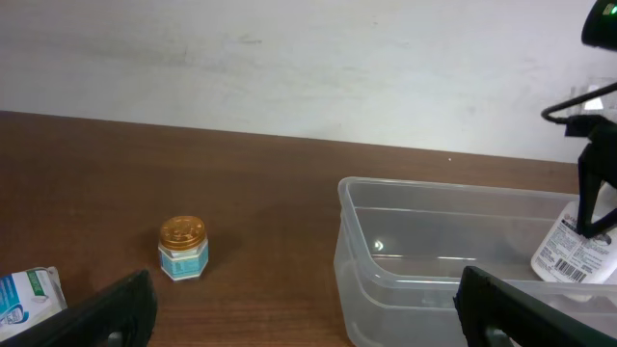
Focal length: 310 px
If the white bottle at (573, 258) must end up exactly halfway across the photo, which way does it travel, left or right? Left.
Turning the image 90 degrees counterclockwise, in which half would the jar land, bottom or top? Bottom.
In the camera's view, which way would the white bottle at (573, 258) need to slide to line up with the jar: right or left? Left.
